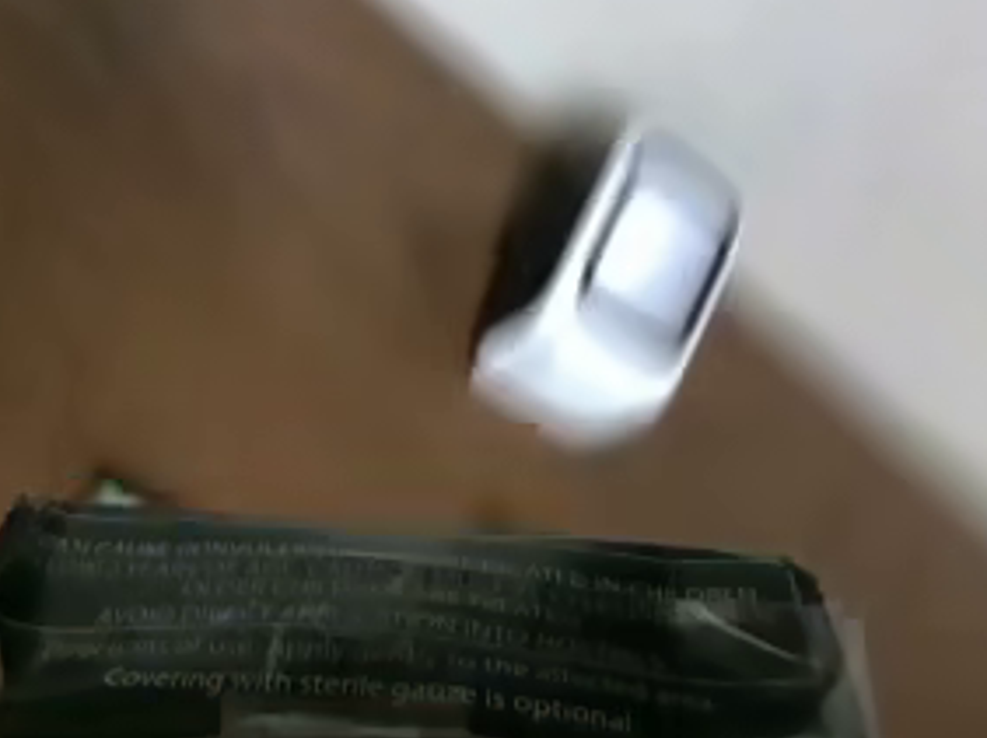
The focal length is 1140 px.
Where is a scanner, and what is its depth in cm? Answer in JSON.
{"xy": [607, 281], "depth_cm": 51.7}
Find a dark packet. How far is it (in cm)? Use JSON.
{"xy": [400, 697], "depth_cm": 7.1}
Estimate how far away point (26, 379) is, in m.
0.43
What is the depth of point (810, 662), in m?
0.08
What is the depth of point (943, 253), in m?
0.60
